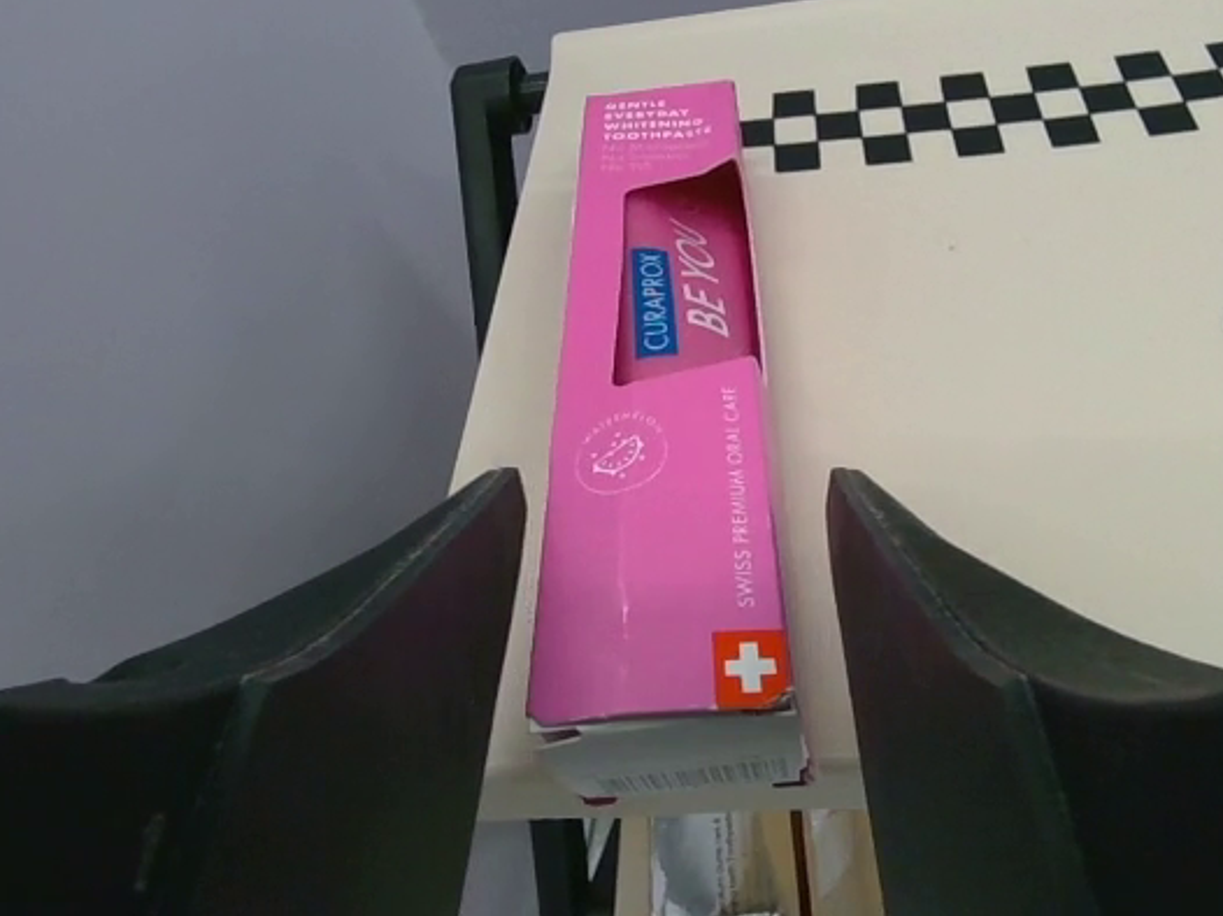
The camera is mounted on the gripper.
the pink toothpaste carton at [663, 689] - width = 0.04 metres
the pink toothpaste carton at [663, 689] z-depth = 0.12 metres
